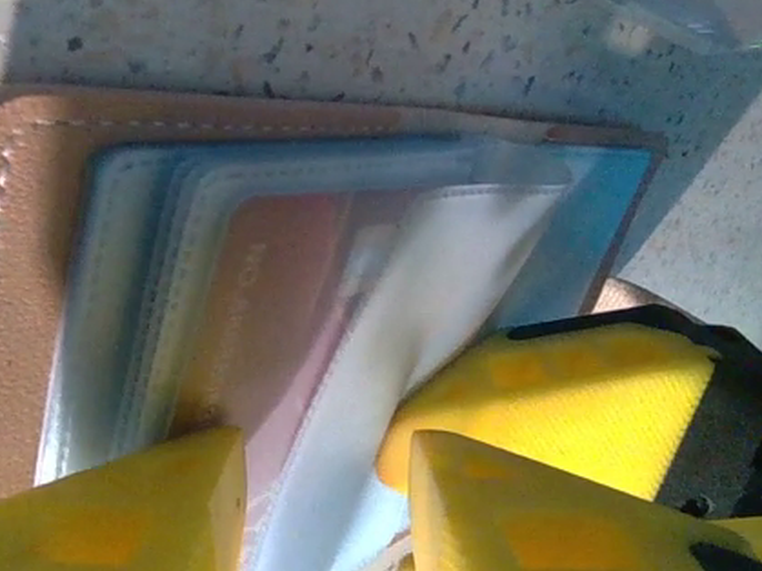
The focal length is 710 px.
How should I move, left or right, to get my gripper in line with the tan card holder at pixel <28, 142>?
left
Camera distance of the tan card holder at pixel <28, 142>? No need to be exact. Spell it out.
sixty-six millimetres
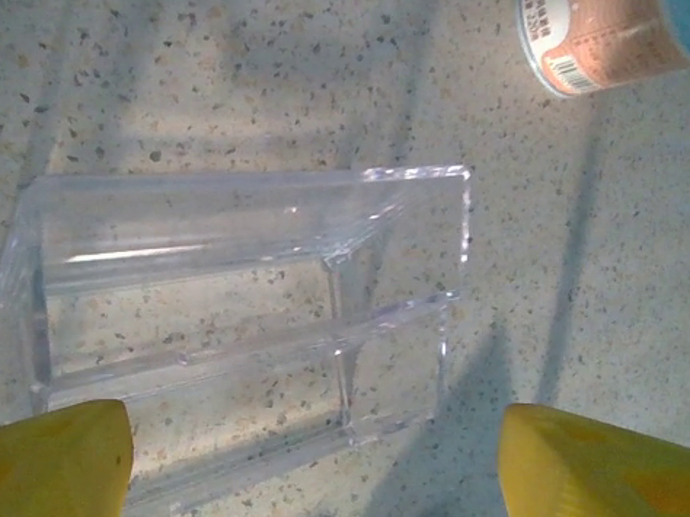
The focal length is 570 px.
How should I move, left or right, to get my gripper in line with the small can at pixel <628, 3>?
right
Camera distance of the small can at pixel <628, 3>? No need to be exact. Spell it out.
two hundred thirty-two millimetres
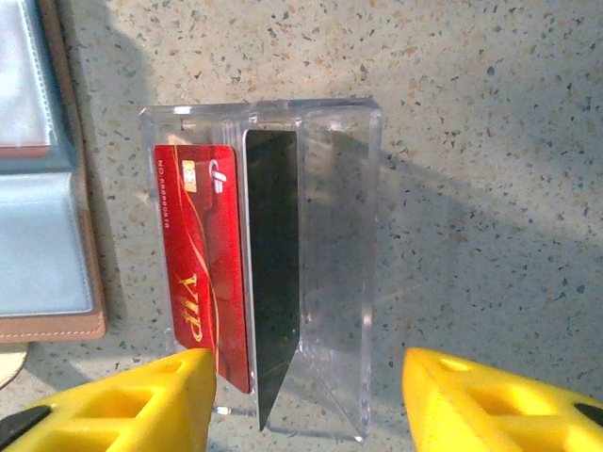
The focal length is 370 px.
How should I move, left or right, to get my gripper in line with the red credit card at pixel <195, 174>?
left
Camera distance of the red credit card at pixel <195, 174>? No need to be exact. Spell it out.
one hundred twenty millimetres
